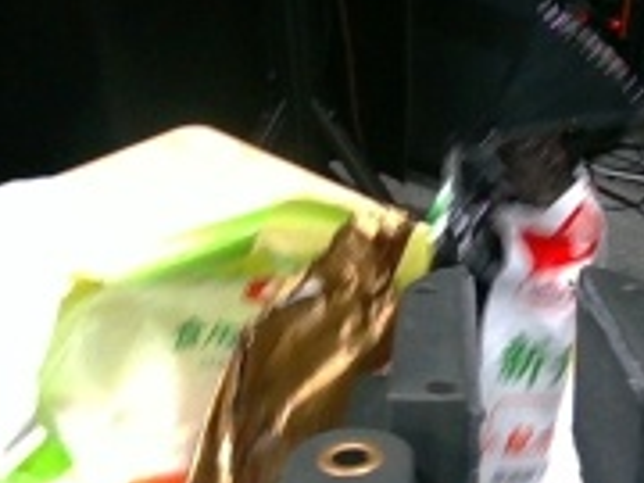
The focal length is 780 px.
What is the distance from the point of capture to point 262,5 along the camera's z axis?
5.188 feet

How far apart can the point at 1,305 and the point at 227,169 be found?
0.630ft

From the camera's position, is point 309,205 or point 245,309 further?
point 245,309

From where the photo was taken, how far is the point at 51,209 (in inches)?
22.31

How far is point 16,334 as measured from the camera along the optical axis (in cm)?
45.6

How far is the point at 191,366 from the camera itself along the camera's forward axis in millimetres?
260

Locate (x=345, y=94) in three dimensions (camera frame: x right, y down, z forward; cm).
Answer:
(5.5, -30.3, 164.3)

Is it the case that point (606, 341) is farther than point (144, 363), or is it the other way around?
point (144, 363)

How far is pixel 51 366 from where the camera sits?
254 mm

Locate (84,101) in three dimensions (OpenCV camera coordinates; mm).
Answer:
(-399, -238, 1441)

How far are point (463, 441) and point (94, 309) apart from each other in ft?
0.537

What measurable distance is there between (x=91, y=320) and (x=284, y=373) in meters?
0.082

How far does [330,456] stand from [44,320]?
0.423 metres

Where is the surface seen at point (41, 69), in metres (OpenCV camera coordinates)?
(-0.443, -0.276, 1.367)

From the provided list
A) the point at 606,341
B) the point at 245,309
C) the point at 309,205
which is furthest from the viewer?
the point at 245,309

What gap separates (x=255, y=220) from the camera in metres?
0.187

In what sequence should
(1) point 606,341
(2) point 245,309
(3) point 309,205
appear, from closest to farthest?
1. (1) point 606,341
2. (3) point 309,205
3. (2) point 245,309

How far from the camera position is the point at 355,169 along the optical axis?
1.573 metres

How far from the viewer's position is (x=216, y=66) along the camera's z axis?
62.65 inches

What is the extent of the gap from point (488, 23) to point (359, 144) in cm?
36.8

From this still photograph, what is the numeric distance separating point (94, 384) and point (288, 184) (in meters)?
0.338

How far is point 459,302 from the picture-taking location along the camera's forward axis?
0.095m

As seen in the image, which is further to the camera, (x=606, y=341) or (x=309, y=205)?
(x=309, y=205)
